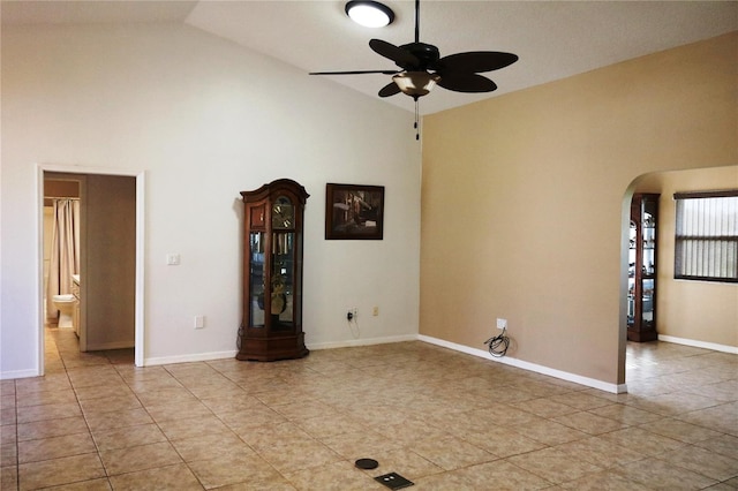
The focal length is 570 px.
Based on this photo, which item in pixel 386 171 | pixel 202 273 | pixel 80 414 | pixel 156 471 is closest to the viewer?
pixel 156 471

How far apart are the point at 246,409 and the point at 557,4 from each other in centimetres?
398

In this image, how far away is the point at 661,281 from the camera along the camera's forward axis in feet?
26.6

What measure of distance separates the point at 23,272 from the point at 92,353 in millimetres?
1533

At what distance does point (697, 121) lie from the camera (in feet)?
15.2

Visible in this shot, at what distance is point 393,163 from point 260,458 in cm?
462

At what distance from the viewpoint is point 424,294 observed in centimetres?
760

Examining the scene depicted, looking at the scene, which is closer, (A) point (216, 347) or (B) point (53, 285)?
(A) point (216, 347)

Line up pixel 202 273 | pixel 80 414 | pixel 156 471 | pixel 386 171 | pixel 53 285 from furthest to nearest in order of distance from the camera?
pixel 53 285 > pixel 386 171 > pixel 202 273 > pixel 80 414 > pixel 156 471

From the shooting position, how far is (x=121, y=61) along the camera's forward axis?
575cm

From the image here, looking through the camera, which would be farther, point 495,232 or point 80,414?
point 495,232

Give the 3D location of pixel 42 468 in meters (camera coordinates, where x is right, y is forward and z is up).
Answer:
(-1.96, 3.43, -1.34)

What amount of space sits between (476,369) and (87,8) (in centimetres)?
512

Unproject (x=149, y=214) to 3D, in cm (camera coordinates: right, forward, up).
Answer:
(-228, 595, 32)

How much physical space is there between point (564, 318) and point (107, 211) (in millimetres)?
5268

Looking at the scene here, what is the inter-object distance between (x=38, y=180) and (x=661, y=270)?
7803mm

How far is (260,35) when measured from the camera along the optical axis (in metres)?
5.99

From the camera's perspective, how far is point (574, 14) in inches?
175

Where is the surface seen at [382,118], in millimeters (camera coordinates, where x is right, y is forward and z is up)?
(170, 7332, 1630)

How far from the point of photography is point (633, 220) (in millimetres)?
8055

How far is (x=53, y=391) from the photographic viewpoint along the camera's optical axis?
504 centimetres

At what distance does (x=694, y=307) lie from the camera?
768 cm
